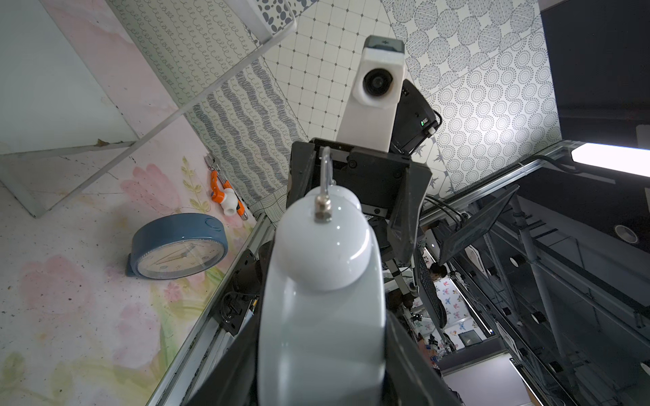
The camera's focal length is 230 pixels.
How far are the pincers' tips from the blue clock at pixel x=179, y=244?
Answer:
28.4cm
